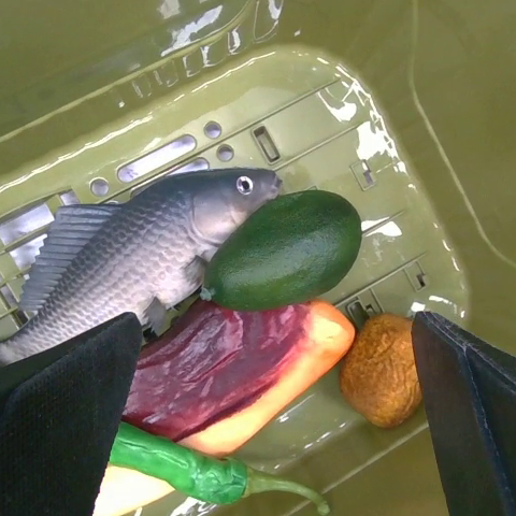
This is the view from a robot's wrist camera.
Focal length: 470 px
Does the dark green vegetable @ (x=216, y=481) lie closer than 7.5 centimeters to the tips of the claw?
no
Does the grey-brown toy fish @ (x=125, y=255) lie closer than 19 centimeters to the tips of the claw?
yes
